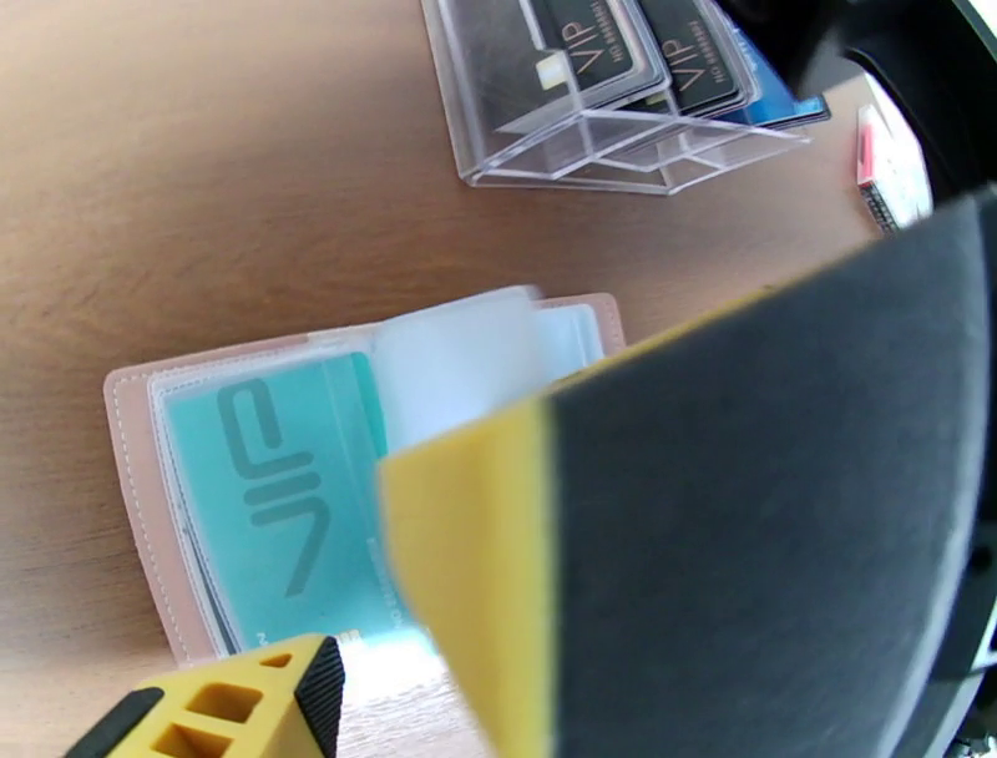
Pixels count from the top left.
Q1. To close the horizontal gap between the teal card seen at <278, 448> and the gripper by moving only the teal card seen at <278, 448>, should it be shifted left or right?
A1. Right.

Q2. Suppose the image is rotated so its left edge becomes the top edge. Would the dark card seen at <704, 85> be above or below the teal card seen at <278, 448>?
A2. Below.

